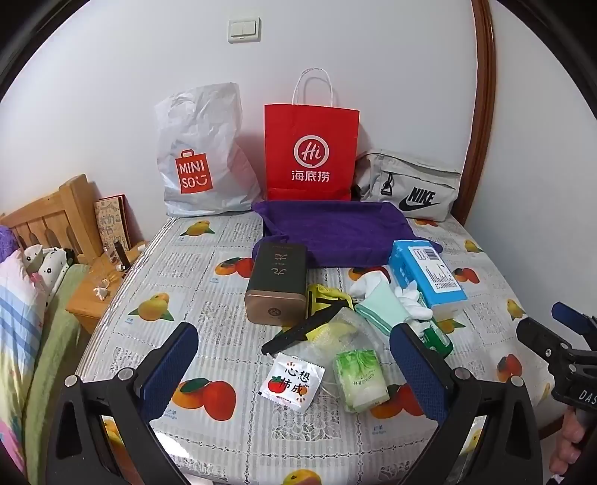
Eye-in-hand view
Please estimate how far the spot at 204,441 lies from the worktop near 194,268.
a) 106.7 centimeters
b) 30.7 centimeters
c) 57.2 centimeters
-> b) 30.7 centimeters
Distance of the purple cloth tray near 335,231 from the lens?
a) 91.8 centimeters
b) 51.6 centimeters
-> b) 51.6 centimeters
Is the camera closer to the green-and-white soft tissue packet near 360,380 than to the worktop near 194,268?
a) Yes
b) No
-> a) Yes
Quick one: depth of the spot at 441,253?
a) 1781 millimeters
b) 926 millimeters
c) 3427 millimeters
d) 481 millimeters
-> d) 481 millimeters
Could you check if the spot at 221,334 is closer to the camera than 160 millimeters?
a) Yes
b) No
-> b) No
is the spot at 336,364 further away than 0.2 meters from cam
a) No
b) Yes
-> b) Yes
